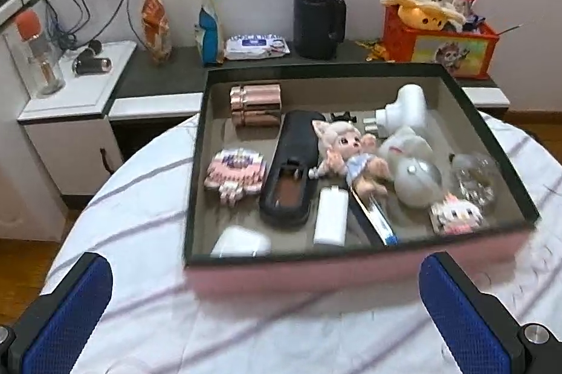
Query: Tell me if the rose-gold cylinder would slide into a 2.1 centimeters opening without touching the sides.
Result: No.
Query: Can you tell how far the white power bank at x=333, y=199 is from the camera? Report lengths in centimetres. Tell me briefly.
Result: It's roughly 28.4 centimeters from the lens.
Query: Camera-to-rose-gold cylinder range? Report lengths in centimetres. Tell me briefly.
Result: That's 38.6 centimeters.
